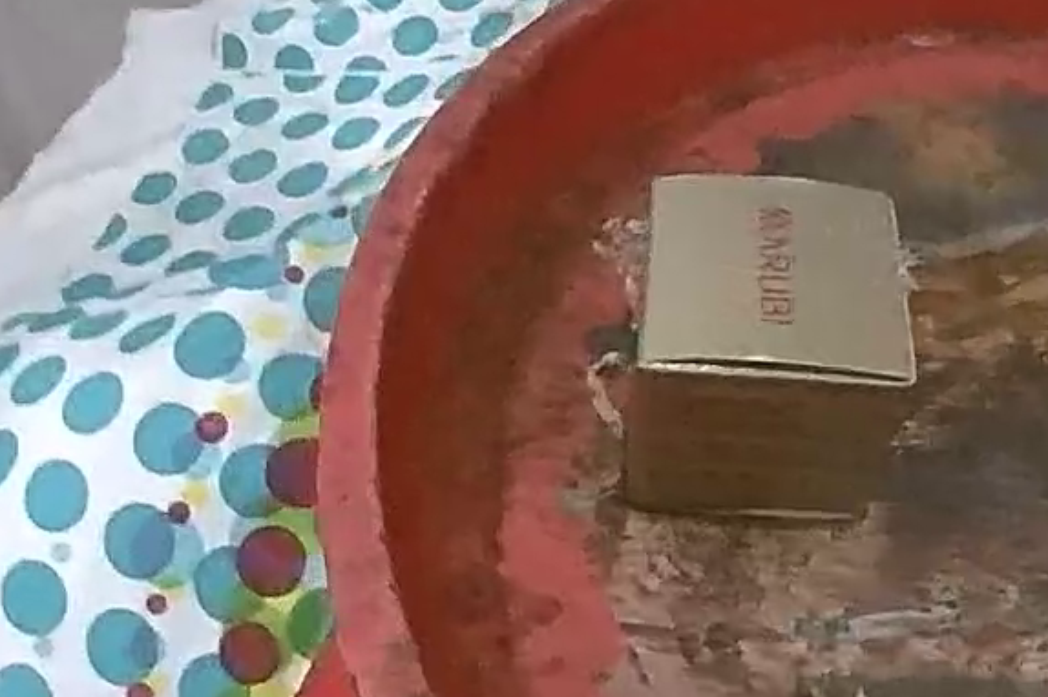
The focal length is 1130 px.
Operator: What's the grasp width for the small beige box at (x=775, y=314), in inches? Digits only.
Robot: 1.7
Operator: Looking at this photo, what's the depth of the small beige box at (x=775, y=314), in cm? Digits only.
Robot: 17.7
